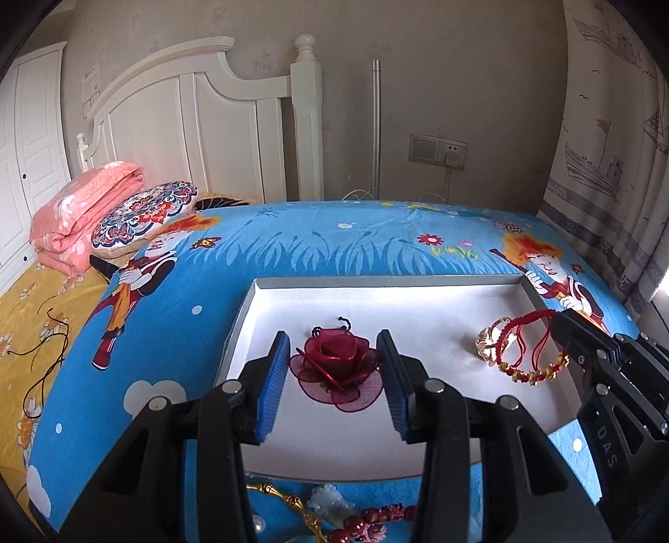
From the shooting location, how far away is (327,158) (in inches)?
29.48

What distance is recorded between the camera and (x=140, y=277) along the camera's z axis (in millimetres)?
286

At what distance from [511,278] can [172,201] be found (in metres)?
0.729

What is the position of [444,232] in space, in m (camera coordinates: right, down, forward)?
(0.172, -0.065, 0.372)

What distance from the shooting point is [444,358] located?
0.194 m

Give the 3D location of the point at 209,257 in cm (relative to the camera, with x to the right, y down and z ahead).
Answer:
(-16.7, -2.3, 31.9)

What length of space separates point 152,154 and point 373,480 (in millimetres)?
1208

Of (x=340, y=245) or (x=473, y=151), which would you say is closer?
(x=340, y=245)

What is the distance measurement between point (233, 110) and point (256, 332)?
0.767 meters

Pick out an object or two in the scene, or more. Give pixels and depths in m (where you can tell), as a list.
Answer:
- white tray (376, 283): 0.239 m
- blue blanket (188, 301): 0.256 m
- dark red mesh rose (334, 368)
- pink quilt (79, 213)

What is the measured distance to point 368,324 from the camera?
0.224 meters

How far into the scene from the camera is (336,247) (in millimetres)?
337

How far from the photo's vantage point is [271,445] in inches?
5.61

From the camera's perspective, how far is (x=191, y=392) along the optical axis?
6.76 inches

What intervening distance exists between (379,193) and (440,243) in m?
0.484

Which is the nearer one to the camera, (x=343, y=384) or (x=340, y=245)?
(x=343, y=384)

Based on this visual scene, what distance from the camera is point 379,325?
0.223 m

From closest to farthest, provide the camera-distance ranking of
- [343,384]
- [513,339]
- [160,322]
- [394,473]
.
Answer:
[343,384] → [394,473] → [513,339] → [160,322]
